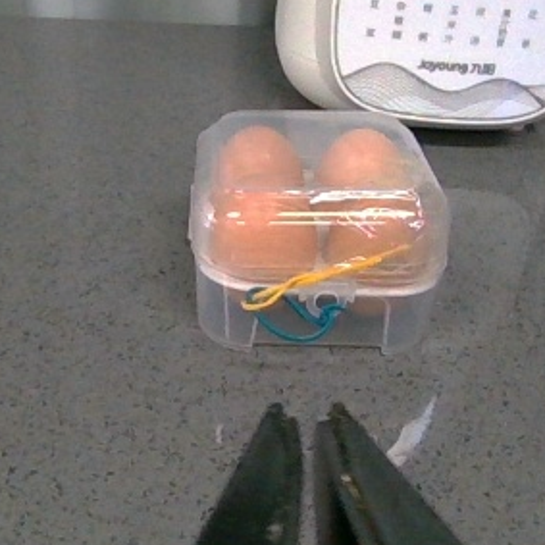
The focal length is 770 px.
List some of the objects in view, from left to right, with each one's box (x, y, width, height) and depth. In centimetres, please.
clear plastic egg container: [189, 112, 260, 240], 28.7 cm
brown egg: [210, 185, 108, 98], 28.6 cm
brown egg: [218, 125, 84, 64], 32.8 cm
brown egg: [316, 129, 92, 62], 33.0 cm
brown egg: [325, 195, 104, 88], 28.7 cm

